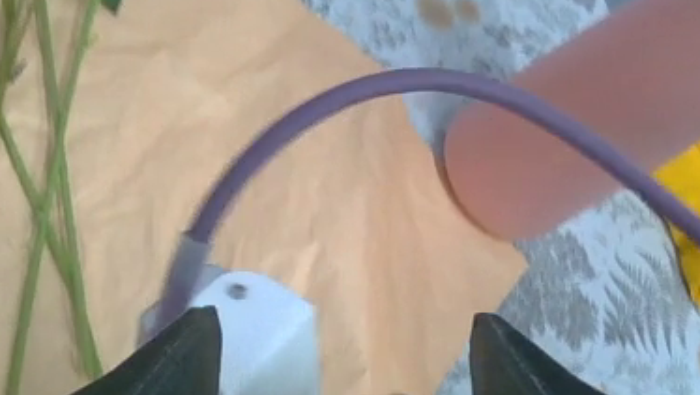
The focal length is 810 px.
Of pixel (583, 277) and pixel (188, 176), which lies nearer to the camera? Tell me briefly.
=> Pixel (188, 176) is closer.
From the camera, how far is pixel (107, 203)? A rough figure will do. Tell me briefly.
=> Pixel (107, 203) sits about 50 centimeters away.
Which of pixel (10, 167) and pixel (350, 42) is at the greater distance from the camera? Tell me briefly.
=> Pixel (350, 42) is more distant.
